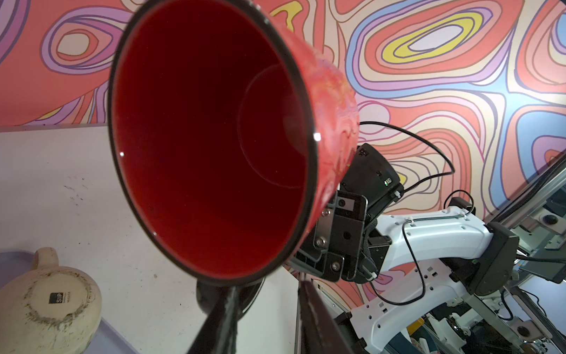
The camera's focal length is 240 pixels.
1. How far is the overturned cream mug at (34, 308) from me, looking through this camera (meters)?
Roughly 0.211 meters.
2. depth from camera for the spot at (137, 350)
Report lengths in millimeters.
That's 327 millimeters.
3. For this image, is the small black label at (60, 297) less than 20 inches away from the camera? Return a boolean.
True
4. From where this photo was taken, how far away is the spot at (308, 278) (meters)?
Estimated at 0.816 meters.
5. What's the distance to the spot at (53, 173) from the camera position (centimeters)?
Close to 41.7 centimeters.
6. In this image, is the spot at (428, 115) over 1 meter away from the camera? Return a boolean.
False
